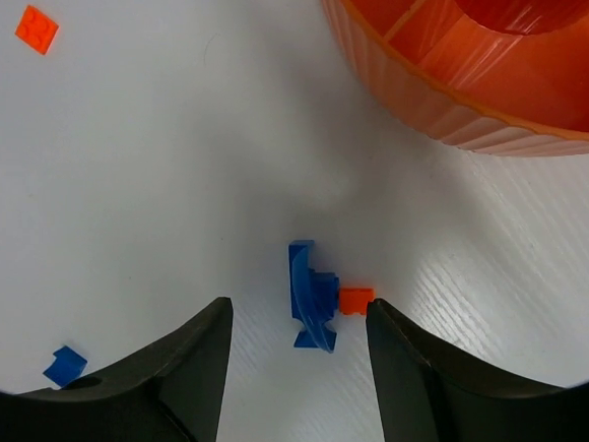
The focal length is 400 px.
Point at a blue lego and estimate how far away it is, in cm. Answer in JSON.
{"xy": [69, 365], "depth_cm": 21.8}
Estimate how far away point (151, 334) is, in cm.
21.0
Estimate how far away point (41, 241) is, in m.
0.211
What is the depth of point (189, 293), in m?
0.203
